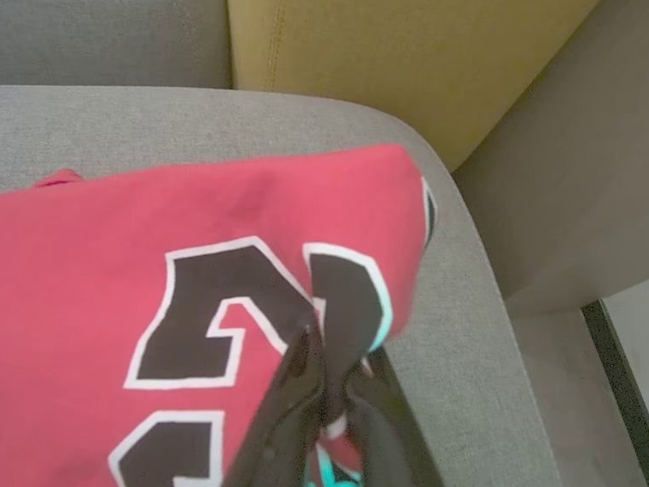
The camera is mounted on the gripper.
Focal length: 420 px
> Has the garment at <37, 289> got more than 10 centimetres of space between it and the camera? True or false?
true
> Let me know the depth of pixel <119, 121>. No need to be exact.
about 28 centimetres
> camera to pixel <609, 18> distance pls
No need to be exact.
about 40 centimetres
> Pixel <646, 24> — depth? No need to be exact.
about 37 centimetres
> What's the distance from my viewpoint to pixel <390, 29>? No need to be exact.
about 35 centimetres
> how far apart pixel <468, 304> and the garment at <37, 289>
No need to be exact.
about 25 centimetres
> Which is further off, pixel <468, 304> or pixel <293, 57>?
pixel <293, 57>
